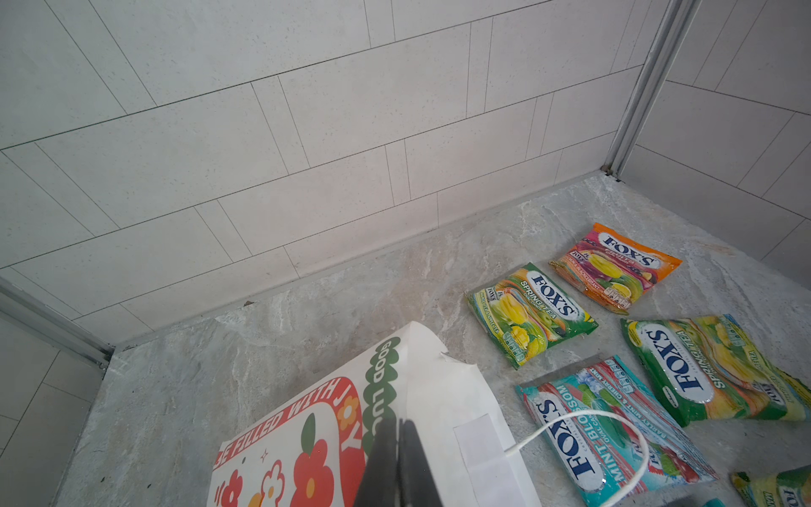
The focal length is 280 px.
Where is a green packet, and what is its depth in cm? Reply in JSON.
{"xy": [528, 315], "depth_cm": 42.0}
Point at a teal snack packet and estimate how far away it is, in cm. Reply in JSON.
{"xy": [598, 448], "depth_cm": 30.3}
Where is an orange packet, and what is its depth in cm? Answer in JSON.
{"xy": [612, 268], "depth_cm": 45.0}
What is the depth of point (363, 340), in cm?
47.0
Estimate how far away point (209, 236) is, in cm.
49.7
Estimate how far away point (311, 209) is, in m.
0.531
